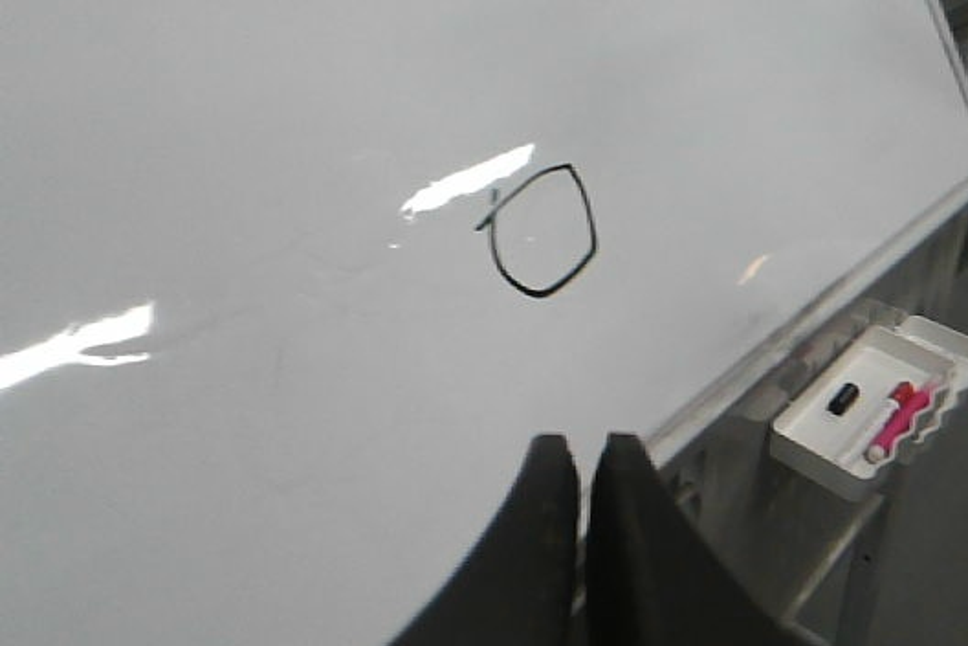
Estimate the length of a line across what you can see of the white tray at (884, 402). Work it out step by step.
Physical size ≈ 9.7 cm
Edges: (838, 358), (919, 443)
Size in the image = √((919 − 838)² + (443 − 358)²) = 117 px
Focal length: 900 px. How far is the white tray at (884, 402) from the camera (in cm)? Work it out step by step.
Distance = focal length × physical size ÷ size in the image = 900 × 9.7 ÷ 117 = 74.6 cm
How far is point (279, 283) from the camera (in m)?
0.361
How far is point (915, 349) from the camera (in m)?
0.828
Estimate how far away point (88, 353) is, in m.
0.309
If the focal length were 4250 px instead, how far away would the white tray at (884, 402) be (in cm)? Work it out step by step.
Distance = focal length × physical size ÷ size in the image = 4250 × 9.7 ÷ 117 = 352.4 cm
